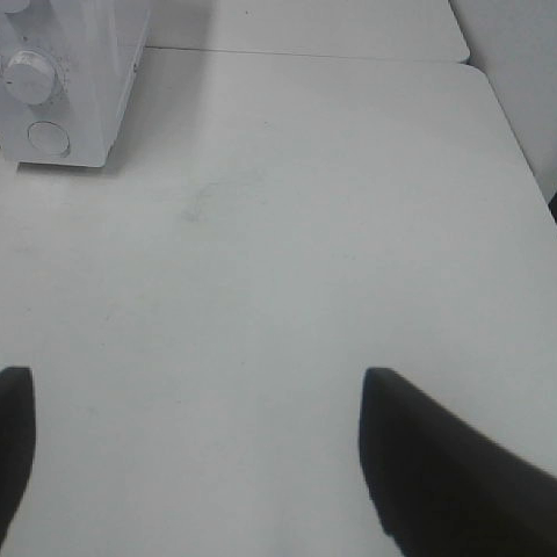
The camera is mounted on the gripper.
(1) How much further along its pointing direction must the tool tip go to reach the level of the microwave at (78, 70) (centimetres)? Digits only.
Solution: 37.5
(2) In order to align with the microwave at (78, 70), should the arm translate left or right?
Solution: left
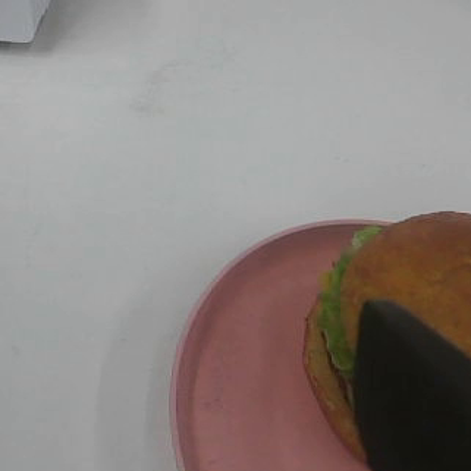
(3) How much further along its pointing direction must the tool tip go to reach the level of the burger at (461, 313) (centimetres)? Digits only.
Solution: 10.9
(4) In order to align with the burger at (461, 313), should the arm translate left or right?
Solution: right
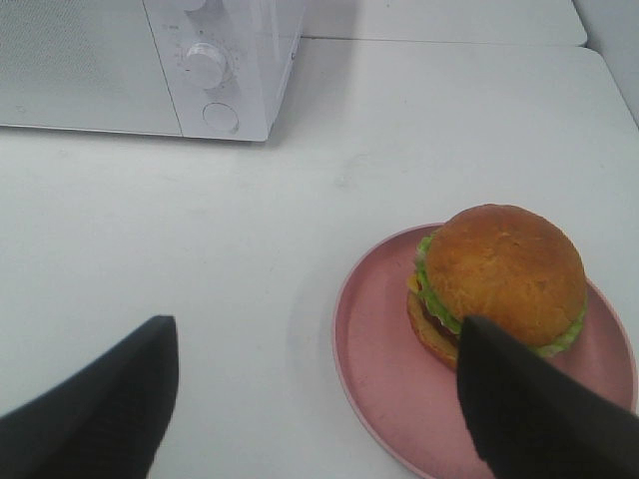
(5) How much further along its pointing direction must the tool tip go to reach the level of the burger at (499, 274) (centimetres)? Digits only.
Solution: 16.1
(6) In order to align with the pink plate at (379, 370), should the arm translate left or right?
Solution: right
